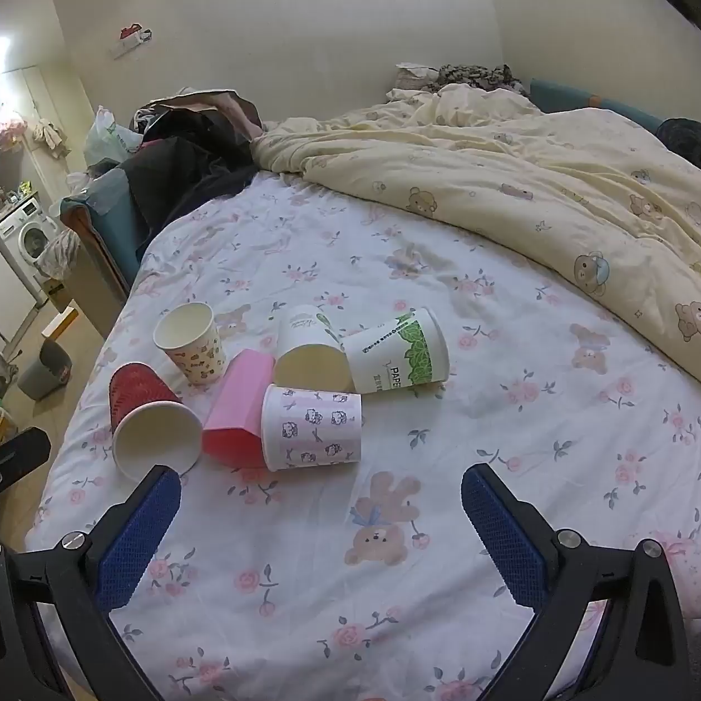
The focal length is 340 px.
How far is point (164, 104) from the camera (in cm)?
96.5
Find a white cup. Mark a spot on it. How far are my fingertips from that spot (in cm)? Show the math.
Where the fingertips would meet: at (323, 463), depth ≈ 12.9 cm
White cup: at (406, 353), depth ≈ 27.5 cm
Forward = object depth - fingertip depth = 27.5 - 12.9 = 14.6 cm
Right of the fingertips ≈ 7.0 cm
Down from the fingertips ≈ -5.0 cm
Distance = √(forward² + right² + down²) = √(14.6² + 7.0² + (-5.0)²) = 16.9 cm
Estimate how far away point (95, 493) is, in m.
0.28
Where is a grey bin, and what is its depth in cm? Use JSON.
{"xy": [51, 373], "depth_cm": 117.8}
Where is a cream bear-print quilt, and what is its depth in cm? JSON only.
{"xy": [299, 593], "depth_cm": 20.7}
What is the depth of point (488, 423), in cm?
26.9
